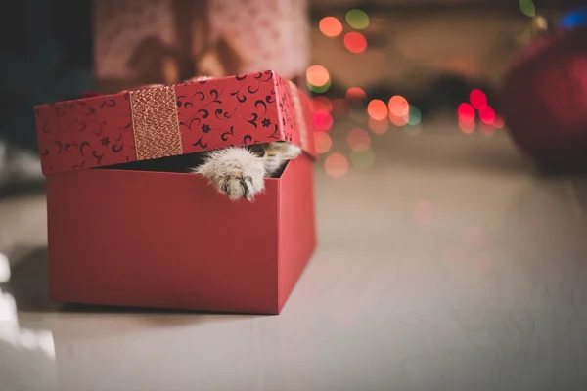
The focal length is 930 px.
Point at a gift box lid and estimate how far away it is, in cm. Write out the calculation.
Pixel: (173, 121)
Edges: (38, 137), (308, 106)
Span in pixels = sqrt((308 - 38)**2 + (137 - 106)**2) = 272 px
Actual span ~ 19.0 cm
Distance from the camera = focal length * actual span / span in pixels = 930 * 19.0 / 272 = 65.0 cm
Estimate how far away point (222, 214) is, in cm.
64.4
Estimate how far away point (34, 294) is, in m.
0.700
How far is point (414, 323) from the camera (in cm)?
64.2
